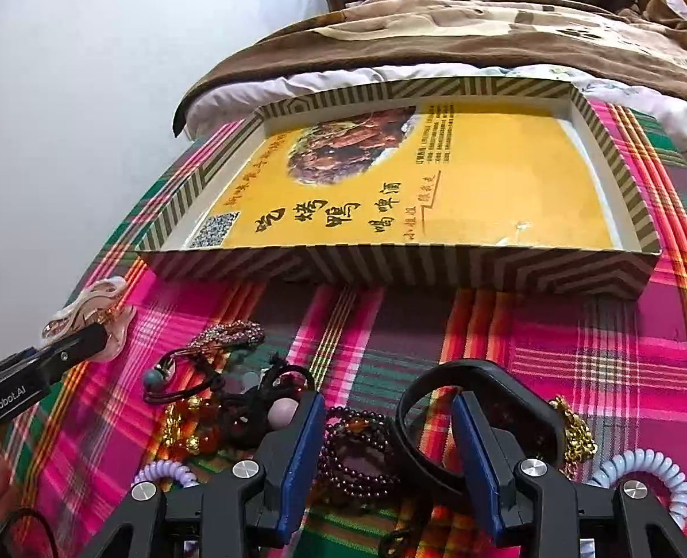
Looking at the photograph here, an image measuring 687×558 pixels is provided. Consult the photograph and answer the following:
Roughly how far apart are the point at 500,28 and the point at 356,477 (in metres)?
1.038

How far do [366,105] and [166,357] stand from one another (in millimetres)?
292

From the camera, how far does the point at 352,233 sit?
21.6 cm

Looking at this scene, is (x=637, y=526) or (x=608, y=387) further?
(x=608, y=387)

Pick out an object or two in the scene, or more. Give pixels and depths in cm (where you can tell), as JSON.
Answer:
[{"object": "dark bead bracelet", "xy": [357, 458]}, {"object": "pale blue spiral hair tie", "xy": [649, 466]}, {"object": "open yellow-lined box", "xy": [446, 180], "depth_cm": 22.6}, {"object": "gold chain", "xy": [578, 433]}, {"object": "black wristband", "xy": [427, 466], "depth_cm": 10.1}]

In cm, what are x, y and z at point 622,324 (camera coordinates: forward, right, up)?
(12.9, 13.2, -1.9)

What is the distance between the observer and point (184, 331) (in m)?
0.211

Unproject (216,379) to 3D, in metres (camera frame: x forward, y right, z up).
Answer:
(0.174, -0.068, -0.051)

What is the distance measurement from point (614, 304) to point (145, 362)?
27.8 centimetres

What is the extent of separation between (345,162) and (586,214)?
0.182 metres

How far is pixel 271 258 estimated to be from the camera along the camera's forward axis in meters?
0.188

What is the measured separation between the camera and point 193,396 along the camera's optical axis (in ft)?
0.552

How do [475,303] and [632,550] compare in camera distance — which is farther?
[475,303]

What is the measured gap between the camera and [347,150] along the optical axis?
0.287 m

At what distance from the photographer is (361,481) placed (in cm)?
11.5

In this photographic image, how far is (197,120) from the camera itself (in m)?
0.794

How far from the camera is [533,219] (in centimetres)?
18.4

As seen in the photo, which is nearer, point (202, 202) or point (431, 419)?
point (431, 419)
